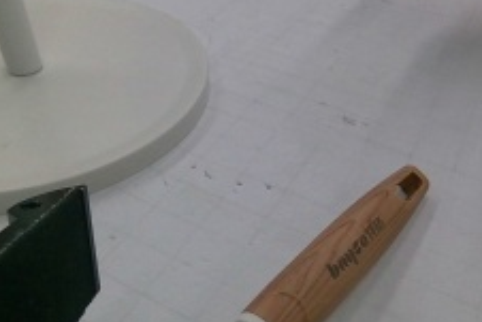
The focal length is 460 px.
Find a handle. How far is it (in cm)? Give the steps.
Pixel: (318, 278)
Opposite edges: (316, 238), (358, 280)
Size in pixels = √((358 − 316)² + (280 − 238)²) = 59 px
True size ≈ 2.2 cm
Distance = focal length × true size / size in pixels = 460 × 2.2 / 59 = 17.2 cm
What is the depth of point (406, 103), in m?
0.29
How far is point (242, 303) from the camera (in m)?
0.18
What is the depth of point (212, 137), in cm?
25.2
